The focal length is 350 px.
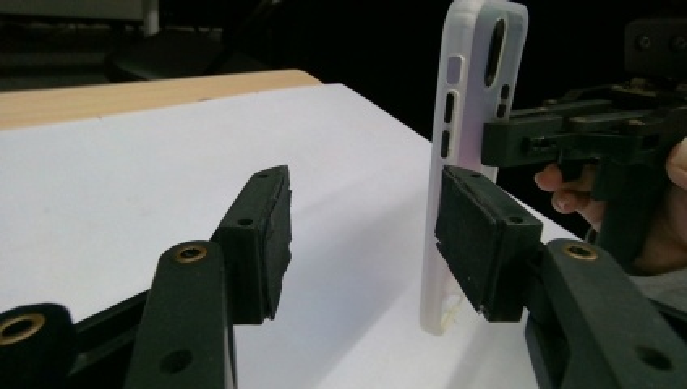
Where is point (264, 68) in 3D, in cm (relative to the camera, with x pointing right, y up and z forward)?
(-23.7, 38.1, 106.4)

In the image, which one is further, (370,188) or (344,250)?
(370,188)

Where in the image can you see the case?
(472,106)

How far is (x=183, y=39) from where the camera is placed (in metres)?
1.077

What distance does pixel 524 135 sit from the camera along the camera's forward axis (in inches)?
6.88

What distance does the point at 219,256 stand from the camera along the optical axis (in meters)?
0.071

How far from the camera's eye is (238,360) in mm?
222

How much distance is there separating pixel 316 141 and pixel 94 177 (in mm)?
242

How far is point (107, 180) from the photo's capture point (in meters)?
0.298

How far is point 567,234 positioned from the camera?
0.475m

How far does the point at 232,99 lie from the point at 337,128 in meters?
0.147

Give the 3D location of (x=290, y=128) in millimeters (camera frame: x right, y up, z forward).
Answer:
(-68, 85, 457)

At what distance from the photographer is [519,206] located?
0.086 meters

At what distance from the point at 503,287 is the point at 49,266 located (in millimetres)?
273

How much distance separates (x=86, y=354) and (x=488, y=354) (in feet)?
0.973

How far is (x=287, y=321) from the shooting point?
253 mm

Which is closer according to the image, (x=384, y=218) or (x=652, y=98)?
(x=652, y=98)
